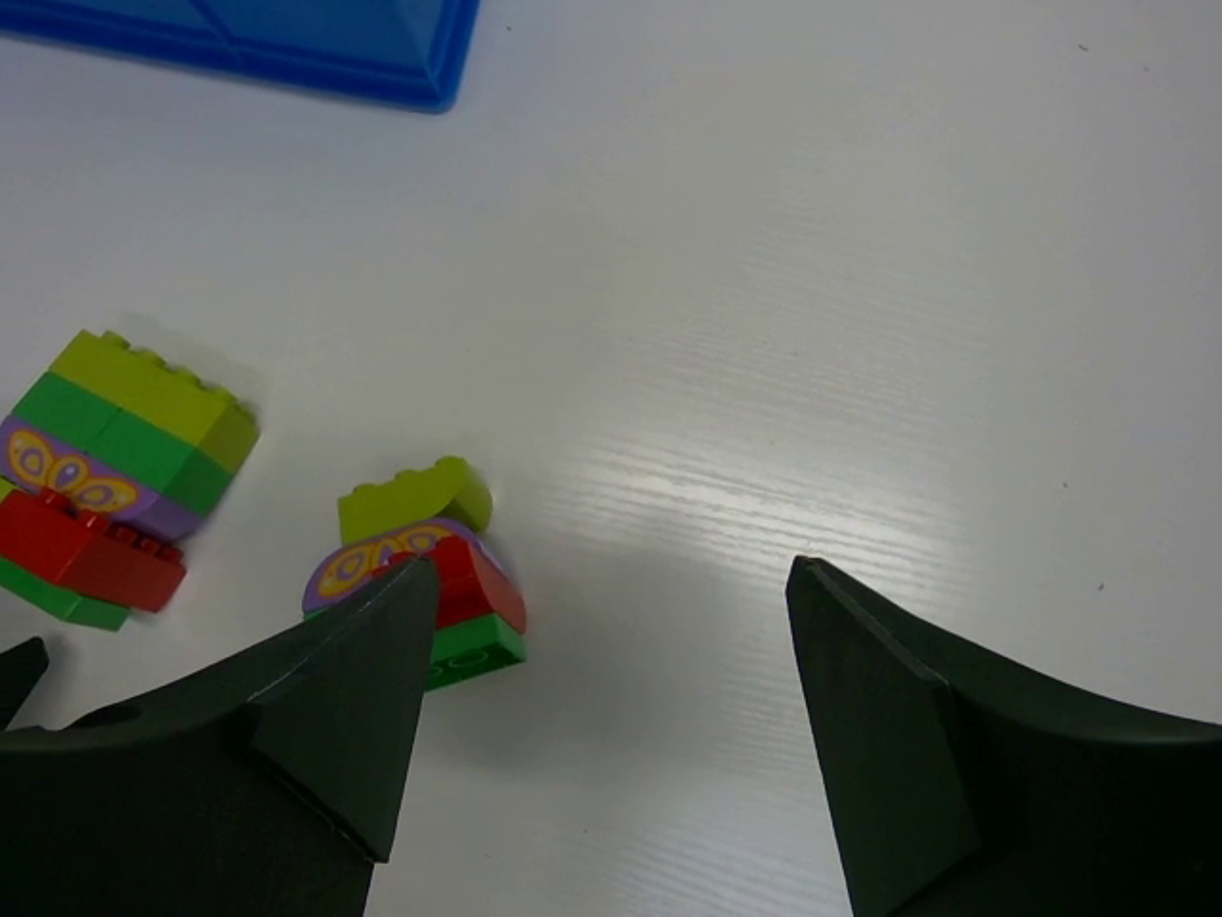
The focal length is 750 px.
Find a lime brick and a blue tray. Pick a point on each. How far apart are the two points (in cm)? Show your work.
Lime brick: at (167, 396), depth ≈ 26.5 cm
Blue tray: at (396, 52), depth ≈ 27.3 cm
Offset in the image plane ≈ 14.9 cm
Depth offset = 27.3 - 26.5 = 0.8 cm
Total distance = √(offset in the image plane² + depth offset²) = √(14.9² + 0.8²) = 14.9 cm
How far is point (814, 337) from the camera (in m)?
0.288
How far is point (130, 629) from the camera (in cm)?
28.9
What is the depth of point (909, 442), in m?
0.283
